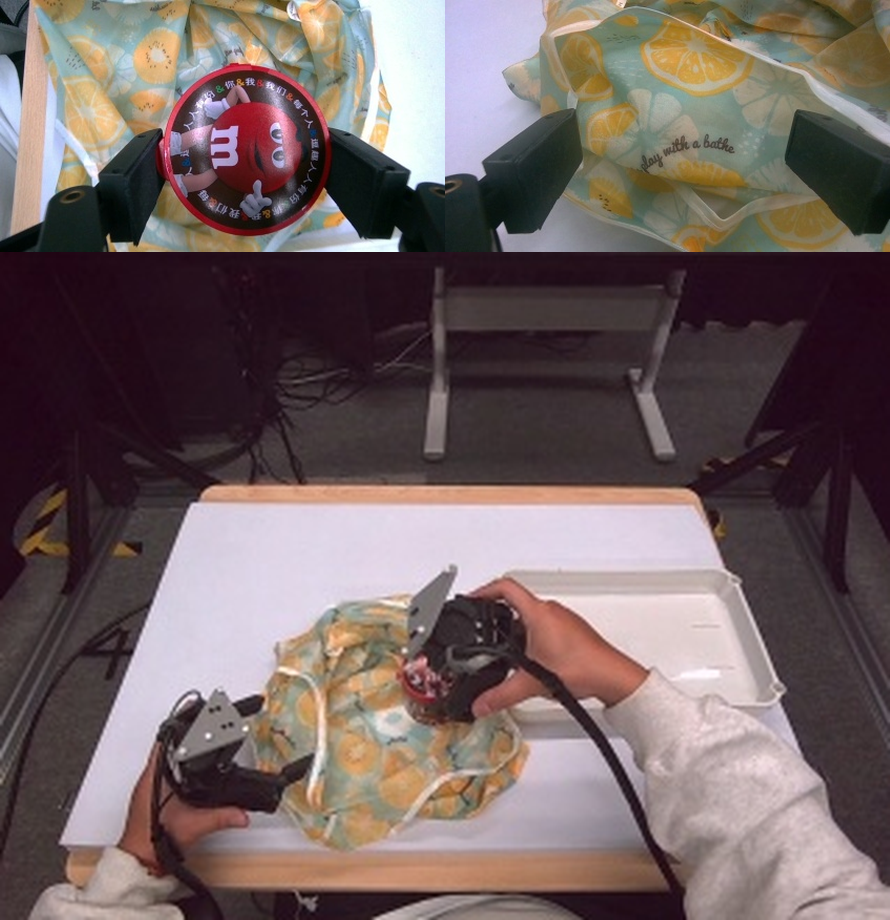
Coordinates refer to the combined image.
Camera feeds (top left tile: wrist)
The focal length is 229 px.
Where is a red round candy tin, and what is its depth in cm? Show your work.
Pixel: (244, 147)
Edges: (188, 209), (305, 91)
Size in the image = sqrt((305 - 188)^2 + (209 - 91)^2) = 166 px
Physical size ≈ 6.2 cm
Depth = focal length * physical size / size in the image = 229 * 6.2 / 166 = 8.6 cm
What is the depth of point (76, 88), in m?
0.152
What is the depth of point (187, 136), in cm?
8.4
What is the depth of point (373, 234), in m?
0.071
